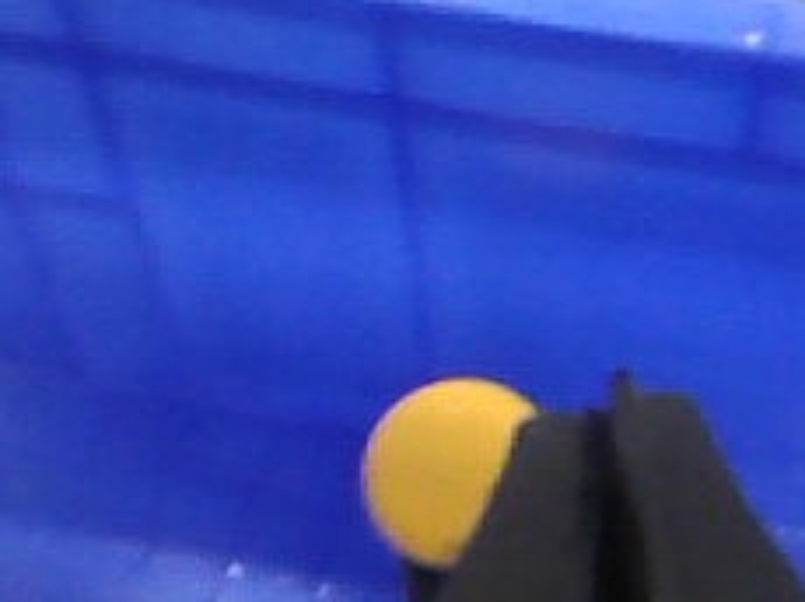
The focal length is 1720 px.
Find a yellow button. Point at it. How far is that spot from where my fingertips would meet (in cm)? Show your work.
Where the fingertips would meet: at (621, 538), depth ≈ 11.7 cm
Yellow button: at (435, 453), depth ≈ 33.8 cm
Forward = object depth - fingertip depth = 33.8 - 11.7 = 22.1 cm
Right of the fingertips ≈ -3.1 cm
Down from the fingertips ≈ 4.4 cm
Distance = sqrt(forward^2 + right^2 + down^2) = sqrt(22.1^2 + (-3.1)^2 + 4.4^2) = 22.7 cm
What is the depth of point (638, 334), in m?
0.372
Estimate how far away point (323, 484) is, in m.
0.420
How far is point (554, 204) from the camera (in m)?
0.345
